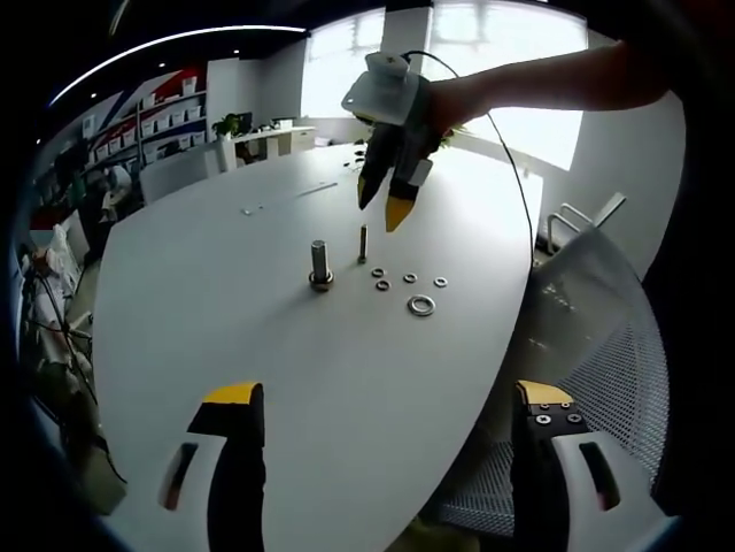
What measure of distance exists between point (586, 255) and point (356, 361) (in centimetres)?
40.8

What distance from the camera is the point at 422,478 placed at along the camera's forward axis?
152 mm

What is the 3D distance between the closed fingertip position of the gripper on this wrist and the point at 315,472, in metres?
0.118

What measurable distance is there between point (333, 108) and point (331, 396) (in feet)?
13.207

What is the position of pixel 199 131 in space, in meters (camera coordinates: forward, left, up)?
(2.850, 3.281, 2.724)

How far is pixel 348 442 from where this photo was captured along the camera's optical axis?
0.176m

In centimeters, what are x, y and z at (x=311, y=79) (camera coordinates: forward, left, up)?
(291.5, 114.6, 338.3)

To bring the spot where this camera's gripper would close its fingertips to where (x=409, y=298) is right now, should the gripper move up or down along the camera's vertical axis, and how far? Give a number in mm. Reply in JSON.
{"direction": "up", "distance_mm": 37}

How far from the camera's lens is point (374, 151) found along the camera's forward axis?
0.270 meters

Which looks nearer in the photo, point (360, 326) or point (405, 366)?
point (405, 366)

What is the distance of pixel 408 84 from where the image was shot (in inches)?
6.66

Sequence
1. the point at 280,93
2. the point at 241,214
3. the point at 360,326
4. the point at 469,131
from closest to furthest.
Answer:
the point at 360,326
the point at 241,214
the point at 469,131
the point at 280,93

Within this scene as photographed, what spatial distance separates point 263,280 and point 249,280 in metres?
0.023

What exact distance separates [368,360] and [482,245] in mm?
346

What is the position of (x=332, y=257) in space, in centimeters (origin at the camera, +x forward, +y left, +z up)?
(38.5, 7.7, 4.0)

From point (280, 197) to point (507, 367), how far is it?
63.8cm

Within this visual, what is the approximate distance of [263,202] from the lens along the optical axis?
56.0 cm

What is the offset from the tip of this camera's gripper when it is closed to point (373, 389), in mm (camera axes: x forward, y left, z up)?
(104, 10, -45)

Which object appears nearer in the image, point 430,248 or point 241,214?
point 430,248

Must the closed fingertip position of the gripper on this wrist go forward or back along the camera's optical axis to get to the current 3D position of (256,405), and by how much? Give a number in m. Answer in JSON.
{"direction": "back", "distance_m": 0.033}

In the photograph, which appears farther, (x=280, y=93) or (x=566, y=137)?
(x=280, y=93)

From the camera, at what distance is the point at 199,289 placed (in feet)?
0.981

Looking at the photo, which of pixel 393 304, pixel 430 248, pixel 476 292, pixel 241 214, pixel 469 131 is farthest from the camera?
pixel 469 131

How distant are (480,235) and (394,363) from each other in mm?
378

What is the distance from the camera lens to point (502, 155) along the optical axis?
2.069 meters

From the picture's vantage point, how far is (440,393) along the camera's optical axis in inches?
8.63

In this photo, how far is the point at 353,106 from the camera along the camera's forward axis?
0.189 m
